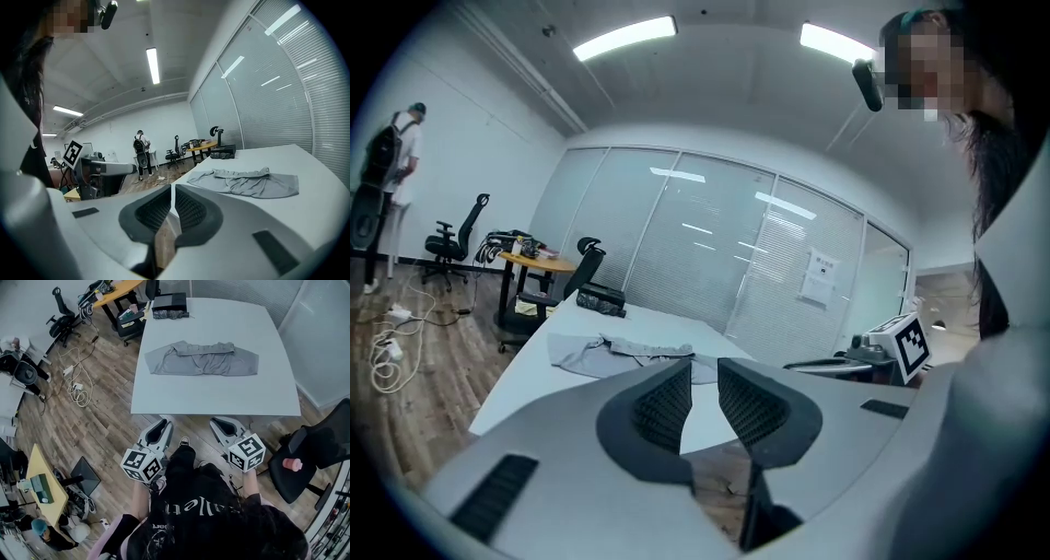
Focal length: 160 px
foreground pick, the pants @ (623, 352) vs the surface at (849, 270): The pants @ (623, 352)
the surface at (638, 161) depth value: 164.9 cm
point-to-point distance the pants @ (623, 352)–the surface at (697, 412): 29.5 cm
